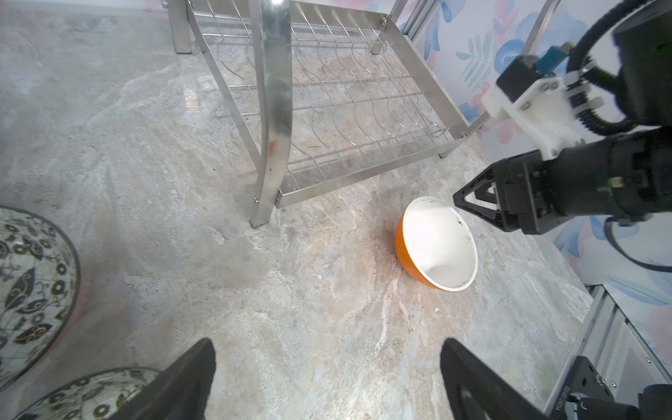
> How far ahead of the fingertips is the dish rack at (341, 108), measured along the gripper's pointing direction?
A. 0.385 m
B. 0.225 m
A
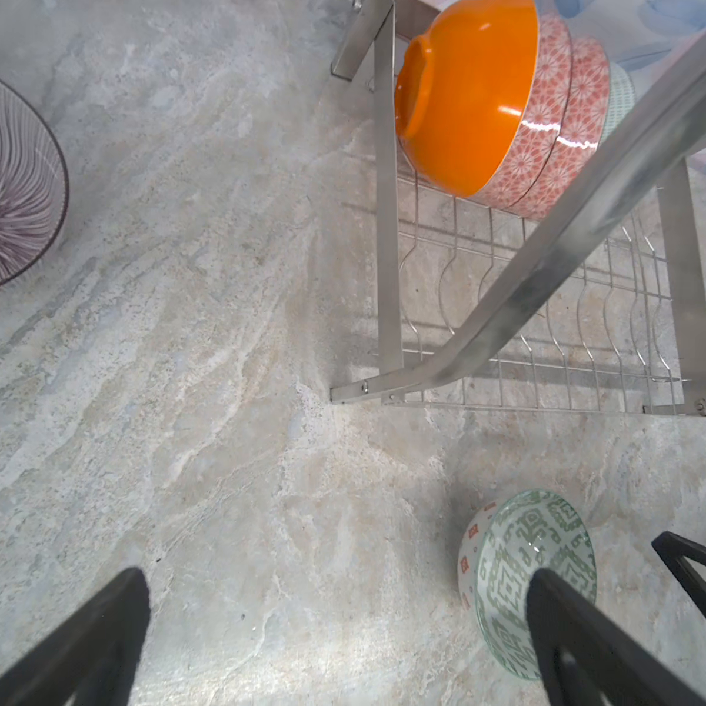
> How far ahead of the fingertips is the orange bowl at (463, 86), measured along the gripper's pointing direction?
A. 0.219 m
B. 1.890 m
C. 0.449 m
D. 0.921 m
A
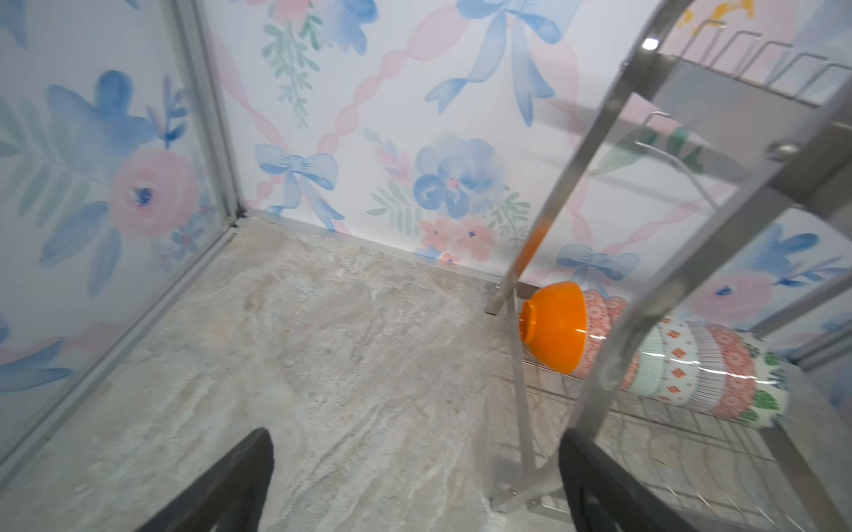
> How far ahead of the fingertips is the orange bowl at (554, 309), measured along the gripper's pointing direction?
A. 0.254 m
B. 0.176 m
A
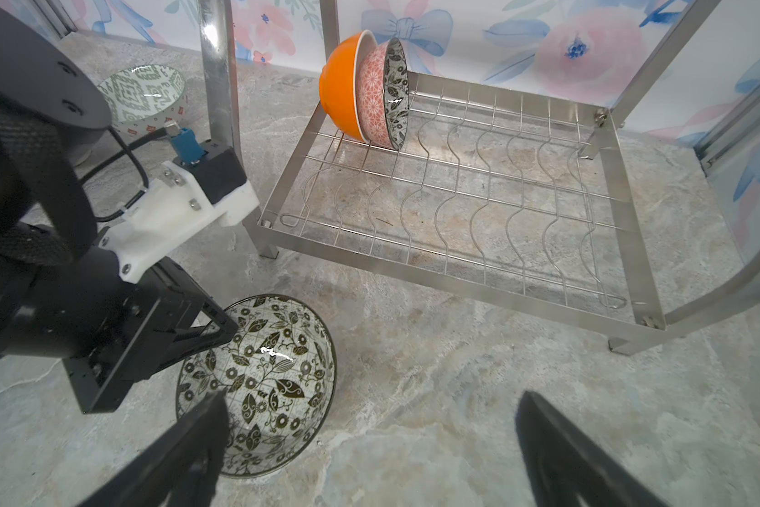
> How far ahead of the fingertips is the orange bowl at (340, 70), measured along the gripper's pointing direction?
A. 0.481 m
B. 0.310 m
B
